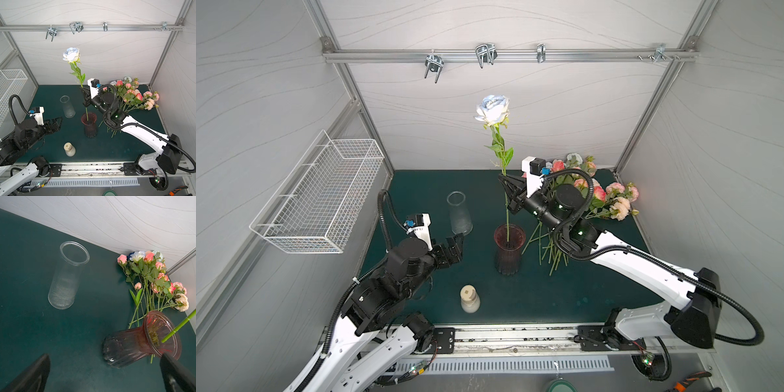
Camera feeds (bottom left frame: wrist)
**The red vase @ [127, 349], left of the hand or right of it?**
right

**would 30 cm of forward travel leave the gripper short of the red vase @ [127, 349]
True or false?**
false

